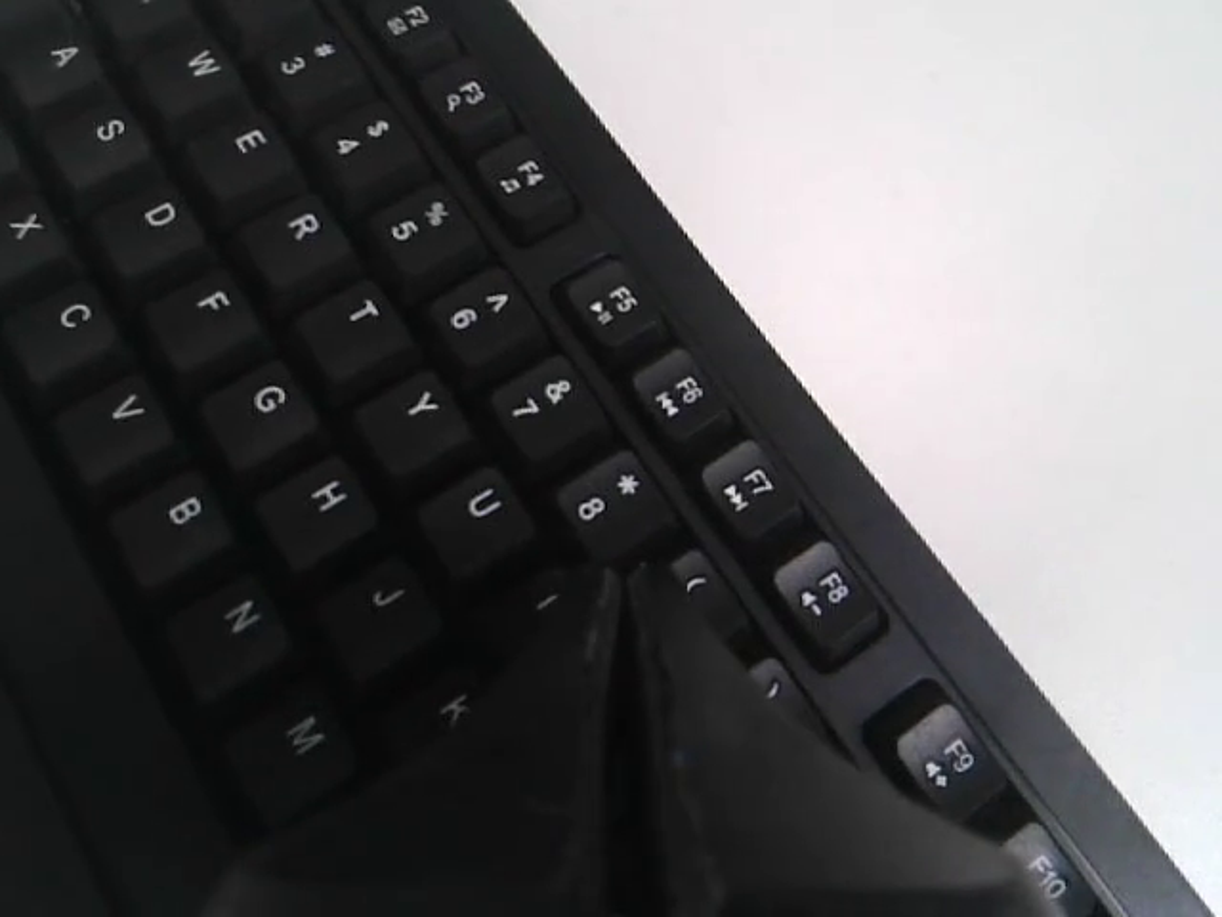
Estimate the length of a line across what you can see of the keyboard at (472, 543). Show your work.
Physical span ≈ 10.6 cm
Edge pixels: (194, 759), (751, 328)
Apparent span = √((751 − 194)² + (759 − 328)²) = 704 px
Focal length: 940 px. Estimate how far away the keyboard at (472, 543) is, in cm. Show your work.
Distance from the camera = focal length × physical span ÷ apparent span = 940 × 10.6 ÷ 704 = 14.2 cm
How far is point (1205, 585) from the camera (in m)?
0.17
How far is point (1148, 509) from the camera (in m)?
0.18
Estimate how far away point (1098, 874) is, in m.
0.13
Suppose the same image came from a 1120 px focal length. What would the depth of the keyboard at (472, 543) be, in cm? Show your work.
Distance from the camera = focal length × physical span ÷ apparent span = 1120 × 10.6 ÷ 704 = 16.9 cm
